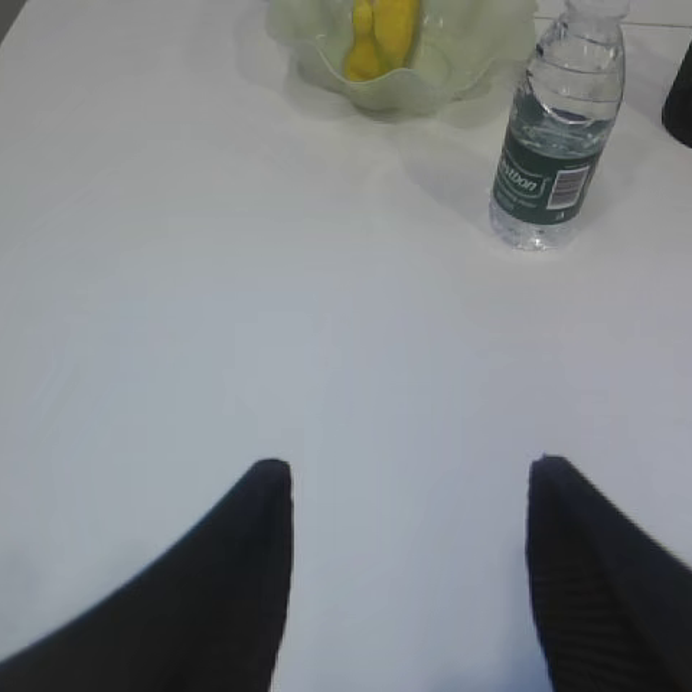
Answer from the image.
How far across, left or right, is the bottle at [571, 87] from the jaws in cm? Round it. Say it as you would aloud.
Answer: Right by nine centimetres.
remaining gripper advance to the bottle at [571, 87] in cm? Round it. Say it as you would aloud.
Answer: Thirty centimetres.
